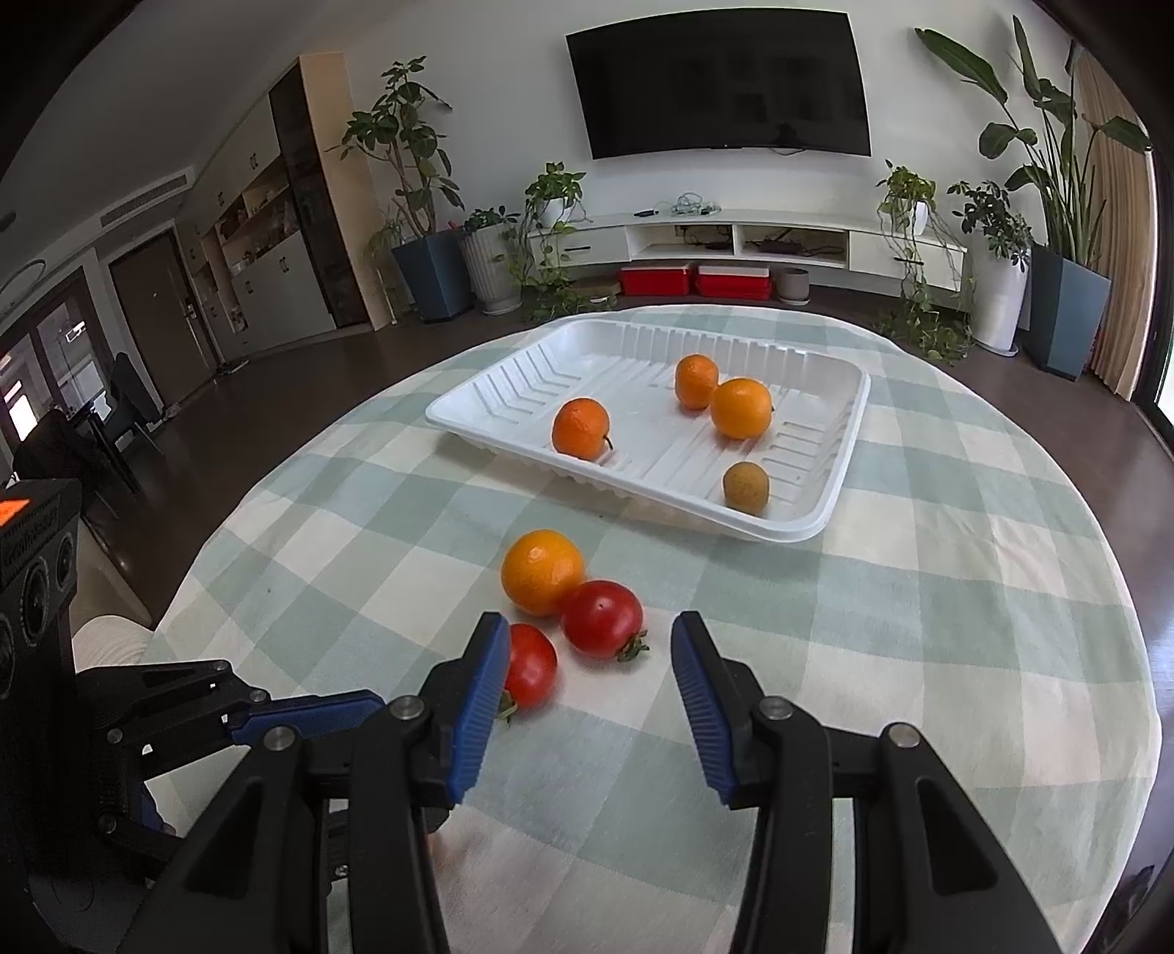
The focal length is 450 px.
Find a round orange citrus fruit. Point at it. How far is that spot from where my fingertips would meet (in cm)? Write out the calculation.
Where the fingertips would meet: pixel (592, 633), depth ≈ 12.9 cm
Round orange citrus fruit: pixel (541, 571), depth ≈ 18.5 cm
Forward = object depth − fingertip depth = 18.5 − 12.9 = 5.6 cm
Right of the fingertips ≈ -2.1 cm
Down from the fingertips ≈ -1.1 cm
Total distance = √(forward² + right² + down²) = √(5.6² + (-2.1)² + (-1.1)²) = 6.1 cm
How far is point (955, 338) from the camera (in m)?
1.234
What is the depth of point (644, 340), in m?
0.375
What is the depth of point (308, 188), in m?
2.086
